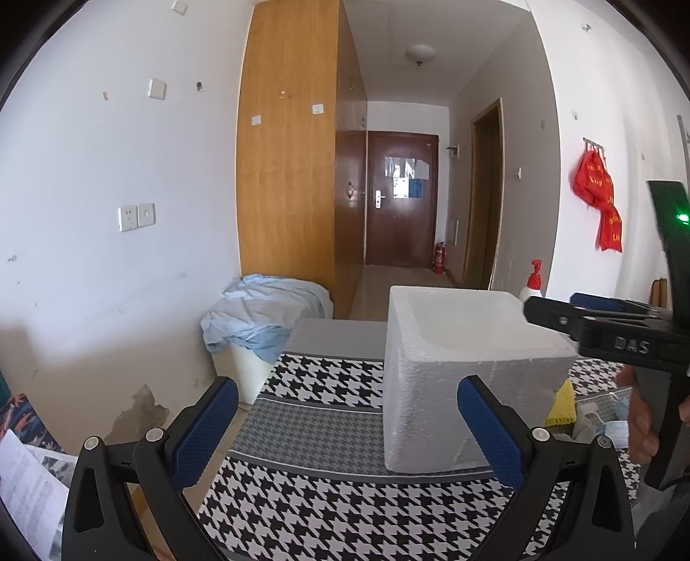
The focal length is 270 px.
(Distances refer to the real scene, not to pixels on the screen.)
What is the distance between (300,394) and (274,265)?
1.225 m

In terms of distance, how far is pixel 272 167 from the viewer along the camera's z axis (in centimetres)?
128.3

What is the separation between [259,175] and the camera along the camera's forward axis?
4.285ft

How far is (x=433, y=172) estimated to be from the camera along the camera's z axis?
3319mm

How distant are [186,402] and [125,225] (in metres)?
0.822

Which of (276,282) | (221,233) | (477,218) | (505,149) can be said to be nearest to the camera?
(221,233)

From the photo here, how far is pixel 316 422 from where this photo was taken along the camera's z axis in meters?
0.323

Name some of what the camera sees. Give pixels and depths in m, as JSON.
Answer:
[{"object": "box", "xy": [457, 371], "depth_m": 0.184}, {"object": "cloth", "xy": [328, 509], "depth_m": 0.204}]

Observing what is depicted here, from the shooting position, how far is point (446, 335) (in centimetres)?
34.4

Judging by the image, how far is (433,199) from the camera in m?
3.466

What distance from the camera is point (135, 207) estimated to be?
2.211 ft

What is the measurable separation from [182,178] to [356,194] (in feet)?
5.768

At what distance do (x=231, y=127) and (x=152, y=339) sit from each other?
45.84 inches

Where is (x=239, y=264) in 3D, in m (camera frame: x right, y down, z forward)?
(-0.647, -0.216, 1.496)

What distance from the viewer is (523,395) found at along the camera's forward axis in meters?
0.190

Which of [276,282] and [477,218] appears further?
[477,218]

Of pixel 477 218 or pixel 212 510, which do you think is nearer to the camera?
pixel 212 510

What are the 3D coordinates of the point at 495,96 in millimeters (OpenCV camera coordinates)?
(1290, -1771, 1509)
